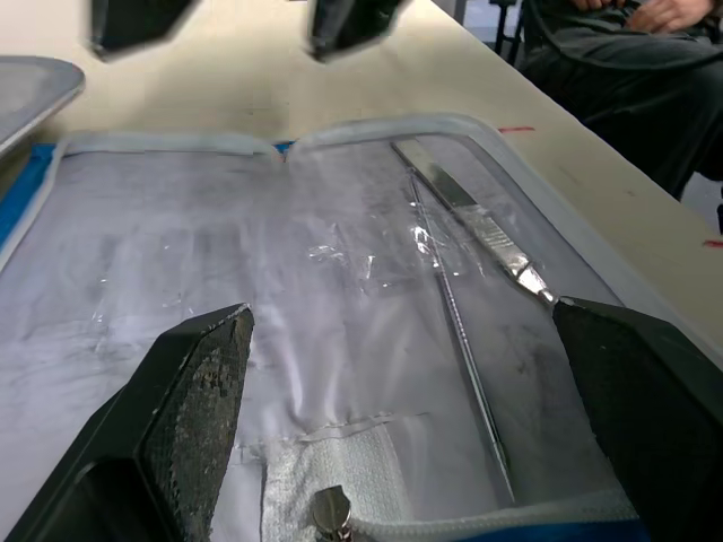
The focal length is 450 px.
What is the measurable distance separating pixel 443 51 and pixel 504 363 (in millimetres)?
264

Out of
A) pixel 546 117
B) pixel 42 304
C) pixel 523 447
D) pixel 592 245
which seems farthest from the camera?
pixel 546 117

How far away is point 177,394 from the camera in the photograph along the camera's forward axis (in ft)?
0.21

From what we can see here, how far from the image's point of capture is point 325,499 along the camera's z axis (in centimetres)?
8.1

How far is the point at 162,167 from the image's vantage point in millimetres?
167

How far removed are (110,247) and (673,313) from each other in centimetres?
15.9

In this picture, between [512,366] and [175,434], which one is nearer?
[175,434]

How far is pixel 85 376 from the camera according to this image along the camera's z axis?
3.85 inches

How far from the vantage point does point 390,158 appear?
176mm

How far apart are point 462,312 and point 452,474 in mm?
43

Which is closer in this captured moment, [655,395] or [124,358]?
[655,395]

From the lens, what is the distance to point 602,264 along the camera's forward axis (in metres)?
0.13

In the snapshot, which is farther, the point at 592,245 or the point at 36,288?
the point at 592,245

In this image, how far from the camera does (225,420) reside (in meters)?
0.08

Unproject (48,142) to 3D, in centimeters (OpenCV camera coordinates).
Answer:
(-13.1, -5.2, 18.2)

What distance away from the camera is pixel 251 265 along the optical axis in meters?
0.13

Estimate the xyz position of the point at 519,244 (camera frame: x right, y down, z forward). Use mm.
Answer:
(48, -7, 137)

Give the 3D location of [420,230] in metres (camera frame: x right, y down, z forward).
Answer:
(0.018, -0.012, 0.140)

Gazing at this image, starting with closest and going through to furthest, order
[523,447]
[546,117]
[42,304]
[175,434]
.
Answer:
[175,434]
[523,447]
[42,304]
[546,117]

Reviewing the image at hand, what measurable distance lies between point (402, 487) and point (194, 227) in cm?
9.9

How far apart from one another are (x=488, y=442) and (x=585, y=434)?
0.82 inches

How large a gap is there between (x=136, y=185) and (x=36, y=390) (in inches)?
3.31

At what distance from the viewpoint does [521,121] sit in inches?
8.68
